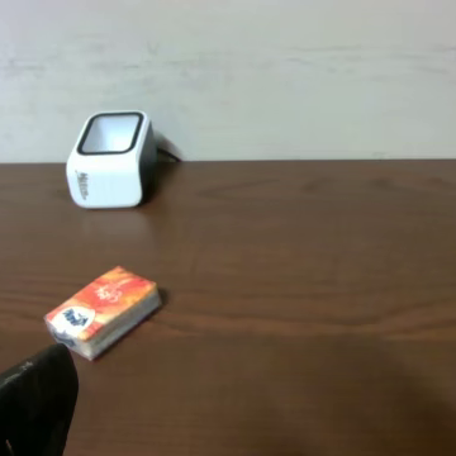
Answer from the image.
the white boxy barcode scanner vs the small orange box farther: the white boxy barcode scanner
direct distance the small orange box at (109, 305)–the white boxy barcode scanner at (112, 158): 8.8 inches
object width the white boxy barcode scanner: 4.1 inches
